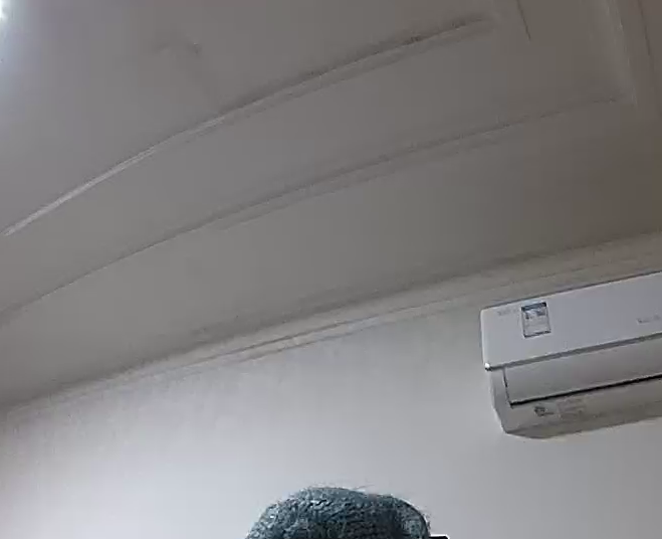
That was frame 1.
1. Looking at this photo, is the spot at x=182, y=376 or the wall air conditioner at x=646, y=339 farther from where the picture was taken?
the spot at x=182, y=376
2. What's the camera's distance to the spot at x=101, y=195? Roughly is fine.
197 centimetres
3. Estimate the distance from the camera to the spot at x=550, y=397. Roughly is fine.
139 centimetres
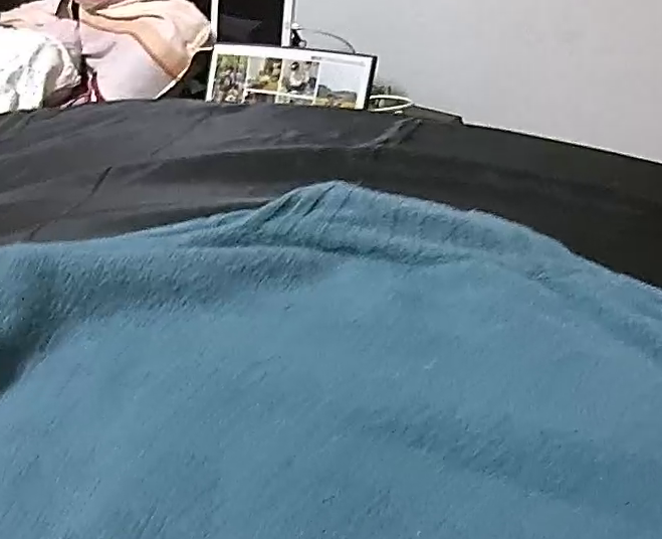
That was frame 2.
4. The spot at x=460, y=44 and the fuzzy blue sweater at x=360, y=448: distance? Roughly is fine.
91 centimetres
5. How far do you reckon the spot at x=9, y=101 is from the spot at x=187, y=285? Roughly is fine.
127 centimetres
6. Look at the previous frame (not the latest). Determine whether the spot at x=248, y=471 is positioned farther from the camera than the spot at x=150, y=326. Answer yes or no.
no
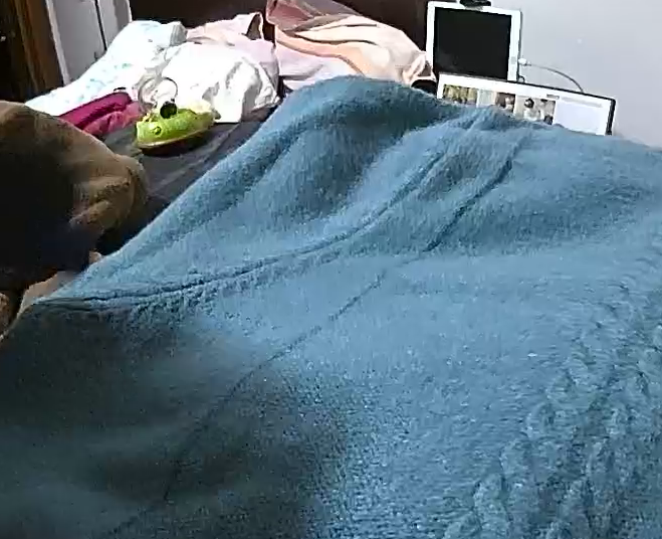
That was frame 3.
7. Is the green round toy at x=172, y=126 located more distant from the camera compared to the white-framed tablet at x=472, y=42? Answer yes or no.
no
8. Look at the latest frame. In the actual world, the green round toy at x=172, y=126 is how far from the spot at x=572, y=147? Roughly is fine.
40 centimetres
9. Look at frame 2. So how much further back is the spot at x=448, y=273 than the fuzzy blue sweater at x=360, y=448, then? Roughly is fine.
8 centimetres
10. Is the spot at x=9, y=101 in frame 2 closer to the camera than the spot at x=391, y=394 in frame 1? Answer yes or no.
yes
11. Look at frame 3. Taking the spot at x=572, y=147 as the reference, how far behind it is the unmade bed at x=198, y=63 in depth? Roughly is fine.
122 centimetres
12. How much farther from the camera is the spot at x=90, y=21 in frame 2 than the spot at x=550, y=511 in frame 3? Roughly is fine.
119 centimetres
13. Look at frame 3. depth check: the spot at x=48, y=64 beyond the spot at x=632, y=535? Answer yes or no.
yes
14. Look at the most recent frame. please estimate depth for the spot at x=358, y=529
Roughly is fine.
11 centimetres
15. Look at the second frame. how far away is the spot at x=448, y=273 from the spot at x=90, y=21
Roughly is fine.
135 centimetres
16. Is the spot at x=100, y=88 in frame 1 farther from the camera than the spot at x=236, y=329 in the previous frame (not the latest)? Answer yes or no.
yes
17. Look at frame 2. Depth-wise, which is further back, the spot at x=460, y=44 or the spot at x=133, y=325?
the spot at x=460, y=44
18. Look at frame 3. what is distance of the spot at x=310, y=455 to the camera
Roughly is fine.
13 centimetres
